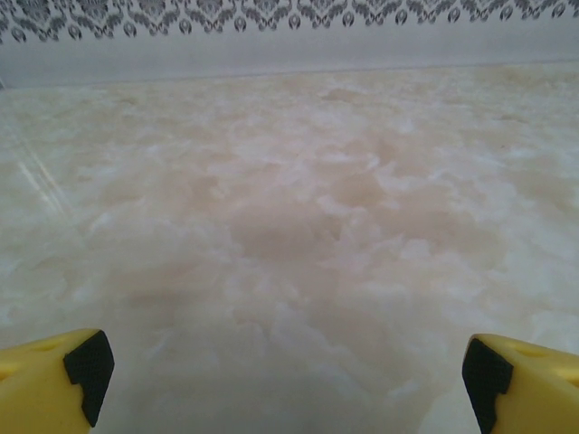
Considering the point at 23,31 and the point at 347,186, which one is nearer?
the point at 347,186

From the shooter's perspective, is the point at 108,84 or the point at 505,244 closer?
the point at 505,244

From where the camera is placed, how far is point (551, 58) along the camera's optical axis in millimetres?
430

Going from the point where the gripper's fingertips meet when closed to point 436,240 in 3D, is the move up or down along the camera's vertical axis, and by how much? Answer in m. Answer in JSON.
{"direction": "up", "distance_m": 0.021}

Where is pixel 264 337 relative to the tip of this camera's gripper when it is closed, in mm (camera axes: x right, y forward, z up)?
(-10, 85, -25)

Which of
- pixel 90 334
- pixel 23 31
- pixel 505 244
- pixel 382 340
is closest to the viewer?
pixel 90 334

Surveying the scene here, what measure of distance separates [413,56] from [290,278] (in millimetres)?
354

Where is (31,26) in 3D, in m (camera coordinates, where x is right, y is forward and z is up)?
(-0.270, 0.377, 0.207)

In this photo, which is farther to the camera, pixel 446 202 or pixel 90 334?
pixel 446 202

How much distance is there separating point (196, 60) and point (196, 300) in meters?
0.32

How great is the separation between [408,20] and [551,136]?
202 mm

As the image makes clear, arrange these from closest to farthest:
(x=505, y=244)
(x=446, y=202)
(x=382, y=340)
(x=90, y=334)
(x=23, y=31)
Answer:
(x=90, y=334) → (x=382, y=340) → (x=505, y=244) → (x=446, y=202) → (x=23, y=31)

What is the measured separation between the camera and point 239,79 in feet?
1.27

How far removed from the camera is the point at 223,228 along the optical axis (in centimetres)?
23.3

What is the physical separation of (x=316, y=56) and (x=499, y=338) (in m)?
0.40

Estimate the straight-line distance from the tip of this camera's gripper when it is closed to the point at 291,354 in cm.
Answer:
8.5

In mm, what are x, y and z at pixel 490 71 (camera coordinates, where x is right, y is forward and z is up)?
(228, 387, 163)

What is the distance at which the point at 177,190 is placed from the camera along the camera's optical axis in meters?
0.26

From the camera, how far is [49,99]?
369mm

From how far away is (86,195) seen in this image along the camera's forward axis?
0.26 meters

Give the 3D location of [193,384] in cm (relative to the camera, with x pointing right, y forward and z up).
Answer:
(-4.2, 16.4, -7.6)

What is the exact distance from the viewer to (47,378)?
72 mm

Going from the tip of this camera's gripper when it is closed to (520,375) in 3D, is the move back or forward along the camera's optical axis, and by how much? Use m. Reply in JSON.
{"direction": "back", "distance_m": 0.021}

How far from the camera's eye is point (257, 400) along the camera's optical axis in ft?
0.52

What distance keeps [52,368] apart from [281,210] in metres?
0.18

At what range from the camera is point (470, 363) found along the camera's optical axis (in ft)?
0.30

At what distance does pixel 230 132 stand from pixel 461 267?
21.3cm
